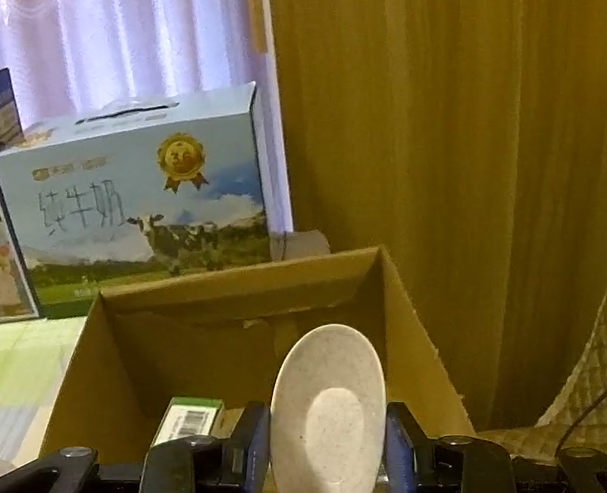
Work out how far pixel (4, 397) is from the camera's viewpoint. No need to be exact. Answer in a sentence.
The range from the camera to pixel (4, 397) is 19 inches.

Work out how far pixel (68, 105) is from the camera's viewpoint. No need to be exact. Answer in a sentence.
The range from the camera to pixel (68, 105) is 57 inches.

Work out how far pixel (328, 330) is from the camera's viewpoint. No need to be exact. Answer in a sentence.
The range from the camera to pixel (328, 330) is 6 inches.

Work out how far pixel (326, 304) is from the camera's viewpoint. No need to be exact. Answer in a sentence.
The range from the camera to pixel (326, 304) is 16 inches.

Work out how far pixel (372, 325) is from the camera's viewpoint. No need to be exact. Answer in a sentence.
The range from the camera to pixel (372, 325) is 17 inches.

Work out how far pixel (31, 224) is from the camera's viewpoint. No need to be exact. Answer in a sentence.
The range from the camera to pixel (31, 224) is 22 inches.

